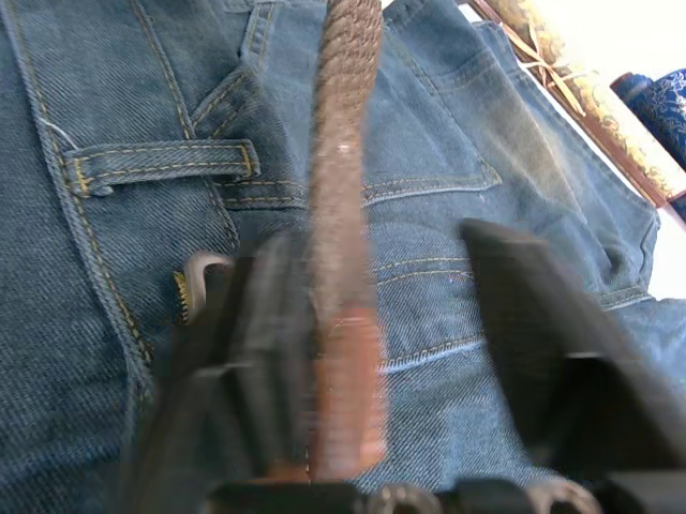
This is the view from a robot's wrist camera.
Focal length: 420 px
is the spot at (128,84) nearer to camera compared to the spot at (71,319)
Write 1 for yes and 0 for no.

0

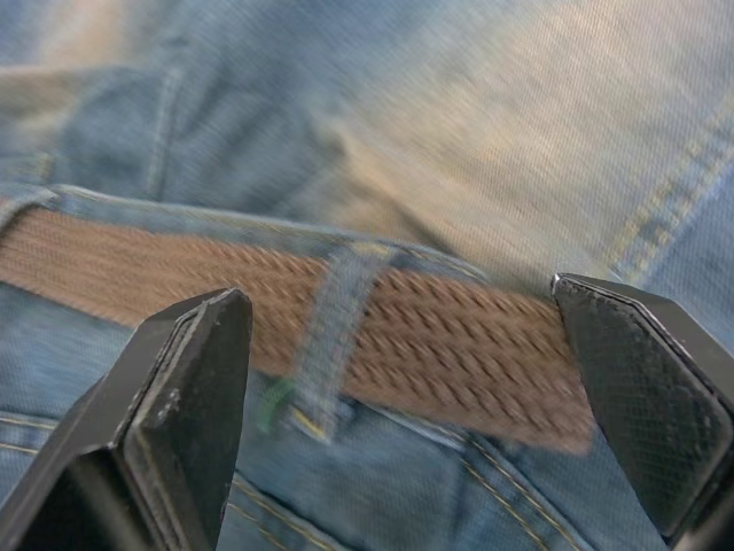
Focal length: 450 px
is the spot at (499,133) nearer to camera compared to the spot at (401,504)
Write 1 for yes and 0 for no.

0

